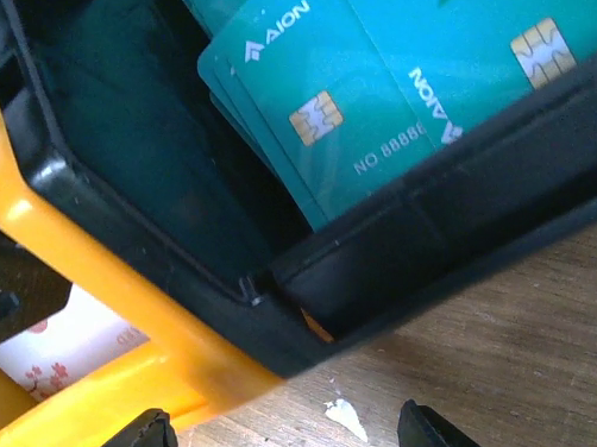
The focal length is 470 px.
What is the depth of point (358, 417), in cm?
12.6
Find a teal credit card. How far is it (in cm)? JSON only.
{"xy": [316, 81], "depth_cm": 10.5}
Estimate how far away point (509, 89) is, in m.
0.094
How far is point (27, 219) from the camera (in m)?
0.069
